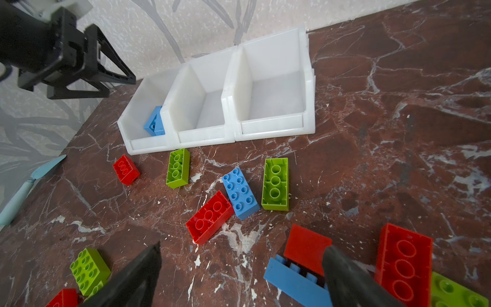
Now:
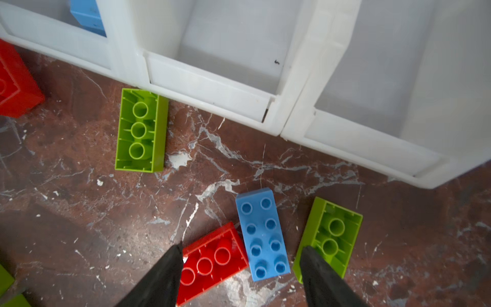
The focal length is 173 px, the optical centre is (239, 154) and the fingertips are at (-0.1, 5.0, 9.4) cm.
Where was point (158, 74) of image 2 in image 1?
[182, 138]
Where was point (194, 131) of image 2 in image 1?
[202, 162]
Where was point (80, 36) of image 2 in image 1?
[156, 137]
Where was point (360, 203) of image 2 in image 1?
[297, 160]
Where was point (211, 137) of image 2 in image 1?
[210, 161]
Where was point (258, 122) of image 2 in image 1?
[223, 138]
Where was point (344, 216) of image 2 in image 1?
[278, 163]
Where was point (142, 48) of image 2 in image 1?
[176, 131]
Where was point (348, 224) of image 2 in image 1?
[282, 165]
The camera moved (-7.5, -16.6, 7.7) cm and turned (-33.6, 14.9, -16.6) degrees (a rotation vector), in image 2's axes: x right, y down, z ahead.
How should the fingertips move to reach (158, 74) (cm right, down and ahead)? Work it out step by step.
Match in image 1: (182, 138)
Lens distortion: small
Without the rotation = (182, 138) rotated by (33.6, -14.9, 16.6) degrees = (124, -36)
Parallax in y = -36 - 74 = -110 px
Pixels from centre = -36 - 154 = -190 px
Depth = (focal length * move down - pixels from centre * move ahead) / parallax = (173 * (-16.6) - (-190) * 7.7) / (-110) = (-2871.8 - (-1463)) / (-110) = -1408.8 / (-110) = 12.8 cm
Right of the camera ≈ -5.9 cm
Down from the camera ≈ -5.5 cm
Offset = (right, down, depth) - fingertips = (-5.9, -5.5, 12.8) - (-0.1, 5.0, 9.4) = (-5.8, -10.5, 3.4) cm
Is that point where the fingertips would close? no
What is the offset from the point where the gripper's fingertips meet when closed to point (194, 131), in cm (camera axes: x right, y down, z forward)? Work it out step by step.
Match in image 1: (202, 162)
Lens distortion: small
Without the rotation = (202, 162) rotated by (33.6, -14.9, 16.6) degrees = (154, 22)
Parallax in y = 22 - 131 = -109 px
Pixels from centre = 22 - 154 = -132 px
Depth = (focal length * move down - pixels from centre * move ahead) / parallax = (173 * (-16.6) - (-132) * 7.7) / (-109) = (-2871.8 - (-1016.4)) / (-109) = -1855.4 / (-109) = 17.0 cm
Right of the camera ≈ -4.4 cm
Down from the camera ≈ -2.1 cm
Offset = (right, down, depth) - fingertips = (-4.4, -2.1, 17.0) - (-0.1, 5.0, 9.4) = (-4.3, -7.1, 7.6) cm
Is that point where the fingertips would close? no
